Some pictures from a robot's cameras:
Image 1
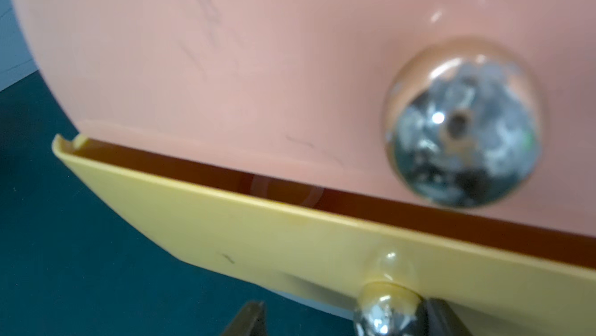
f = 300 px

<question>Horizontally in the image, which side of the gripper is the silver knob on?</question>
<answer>right</answer>
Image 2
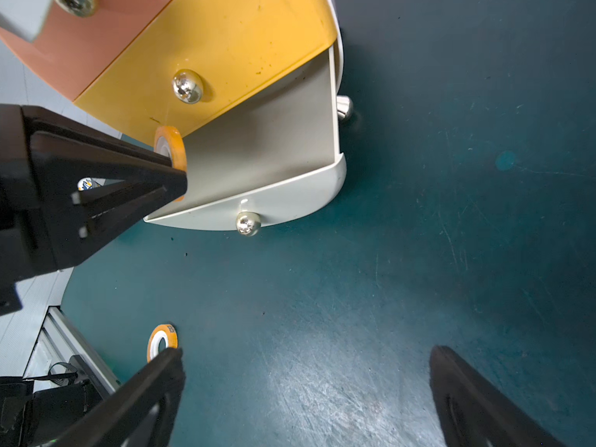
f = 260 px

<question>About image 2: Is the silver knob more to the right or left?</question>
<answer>left</answer>
